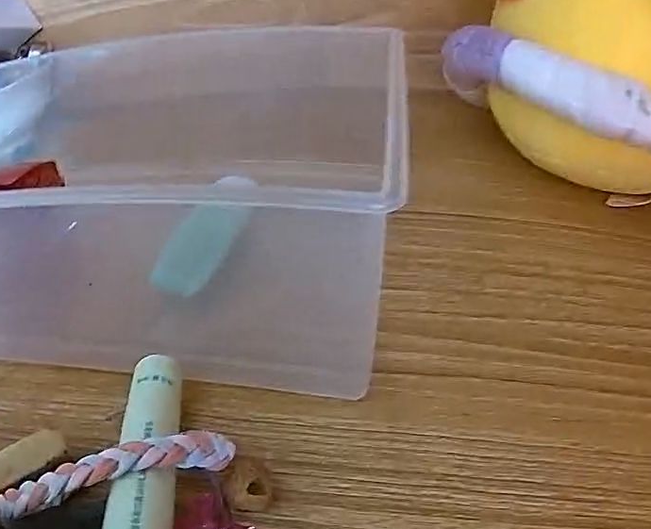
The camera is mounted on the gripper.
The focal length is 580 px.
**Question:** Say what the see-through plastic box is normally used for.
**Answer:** storing things

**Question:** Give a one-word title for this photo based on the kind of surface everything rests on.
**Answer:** Tabletop

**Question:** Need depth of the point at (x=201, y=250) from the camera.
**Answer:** 146 mm

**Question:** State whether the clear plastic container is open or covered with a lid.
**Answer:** open, no lid

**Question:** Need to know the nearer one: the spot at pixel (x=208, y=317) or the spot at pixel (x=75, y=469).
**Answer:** The spot at pixel (x=75, y=469)

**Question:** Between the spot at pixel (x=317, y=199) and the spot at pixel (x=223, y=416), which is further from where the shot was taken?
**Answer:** The spot at pixel (x=223, y=416)

